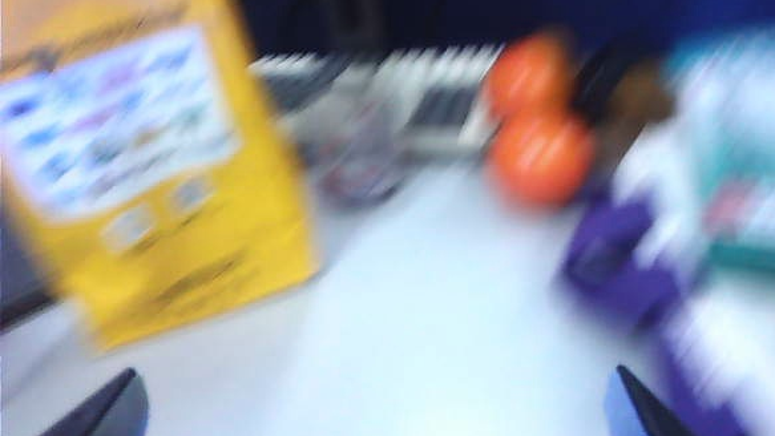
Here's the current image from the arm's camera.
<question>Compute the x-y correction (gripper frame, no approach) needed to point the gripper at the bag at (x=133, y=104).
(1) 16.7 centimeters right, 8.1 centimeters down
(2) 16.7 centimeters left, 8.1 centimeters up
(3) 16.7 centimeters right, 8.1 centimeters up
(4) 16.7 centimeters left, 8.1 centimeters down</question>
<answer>4</answer>
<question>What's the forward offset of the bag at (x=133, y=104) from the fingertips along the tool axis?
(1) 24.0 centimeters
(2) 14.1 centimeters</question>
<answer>1</answer>
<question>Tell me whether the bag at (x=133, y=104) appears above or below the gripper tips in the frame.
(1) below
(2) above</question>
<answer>2</answer>
